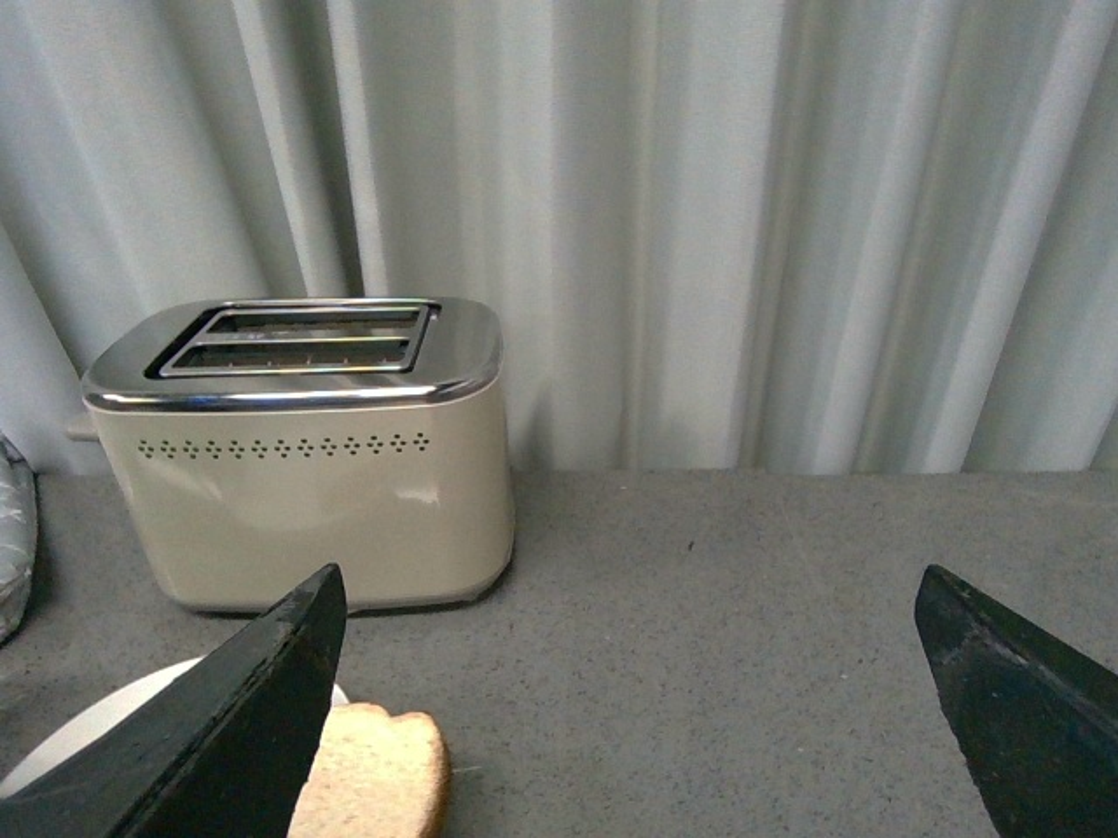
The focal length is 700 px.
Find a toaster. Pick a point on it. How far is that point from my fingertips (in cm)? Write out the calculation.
Where the fingertips would meet: at (614, 583), depth ≈ 10.0 cm
Toaster: at (308, 454), depth ≈ 40.9 cm
Ahead = object depth − fingertip depth = 40.9 − 10.0 = 30.9 cm
Right of the fingertips ≈ -15.6 cm
Down from the fingertips ≈ -0.6 cm
Straight-line distance = √(ahead² + right² + down²) = √(30.9² + (-15.6)² + (-0.6)²) = 34.6 cm
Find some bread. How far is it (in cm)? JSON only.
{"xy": [376, 770], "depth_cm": 31.2}
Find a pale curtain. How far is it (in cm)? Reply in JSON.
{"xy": [734, 229], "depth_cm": 53.1}
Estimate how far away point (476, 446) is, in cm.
42.7
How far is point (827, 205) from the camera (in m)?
0.557
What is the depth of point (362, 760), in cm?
31.6
